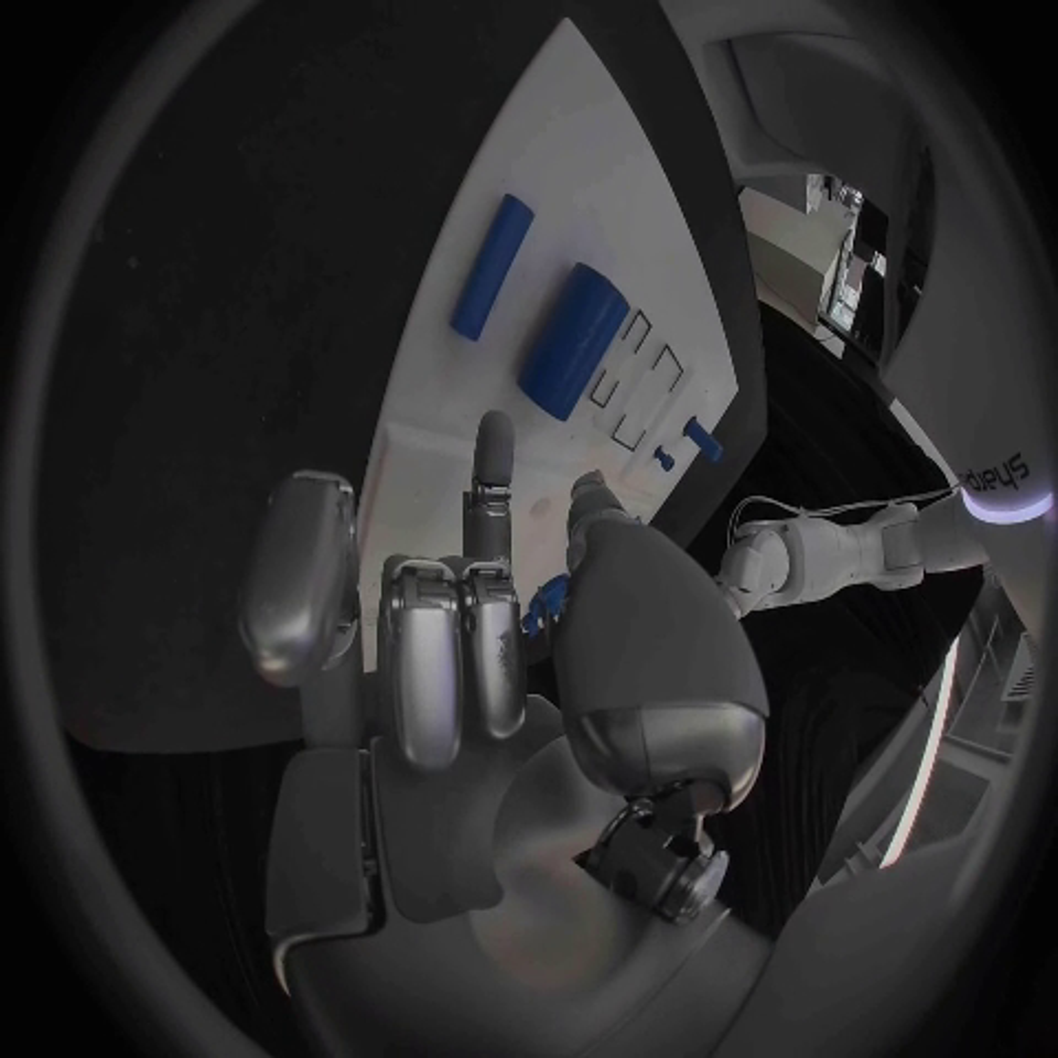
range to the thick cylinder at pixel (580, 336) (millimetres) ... 125
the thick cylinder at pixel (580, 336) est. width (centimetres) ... 3.0
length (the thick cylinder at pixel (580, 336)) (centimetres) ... 6.0
